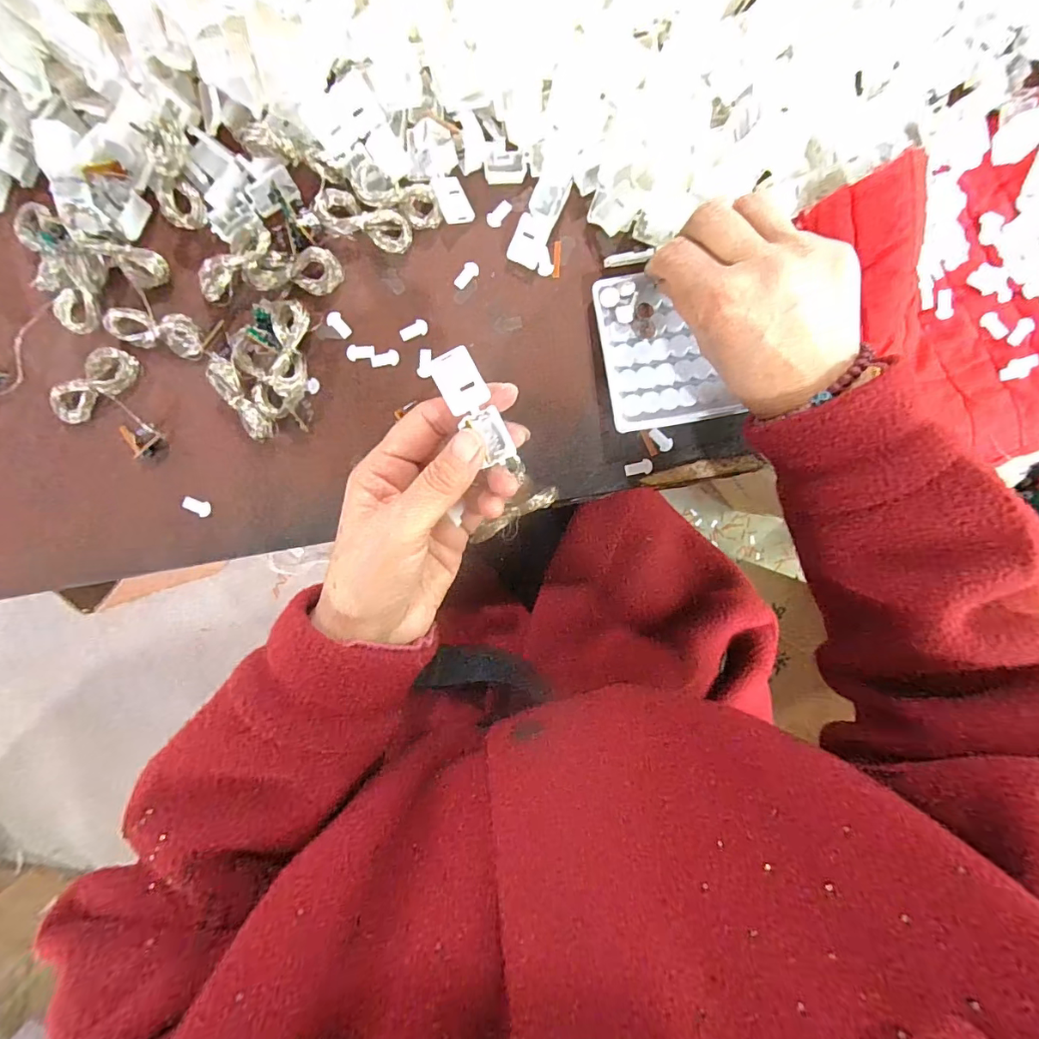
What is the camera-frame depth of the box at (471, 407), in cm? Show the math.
Edge pixels: (444, 353), (509, 469)
Physical size across the view ≈ 6.4 cm
Size in the image = √((509 - 444)² + (469 - 353)²) = 133 px
Focal length ≈ 490 px
Depth = focal length × physical size / size in the image = 490 × 6.4 / 133 = 23.6 cm
